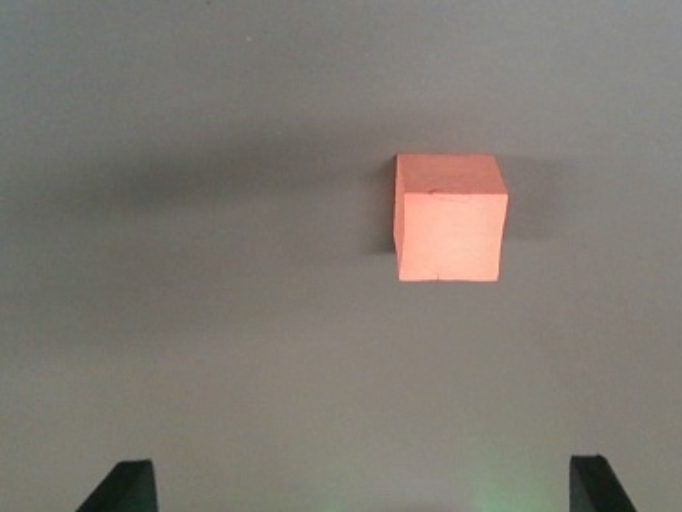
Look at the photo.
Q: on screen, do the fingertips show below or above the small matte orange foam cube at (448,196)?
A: below
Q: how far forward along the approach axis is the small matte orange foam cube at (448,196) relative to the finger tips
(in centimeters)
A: 24.4 centimeters
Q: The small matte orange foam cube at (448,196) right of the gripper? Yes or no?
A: yes
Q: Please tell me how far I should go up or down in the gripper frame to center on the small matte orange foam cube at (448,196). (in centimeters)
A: 4.1 centimeters up
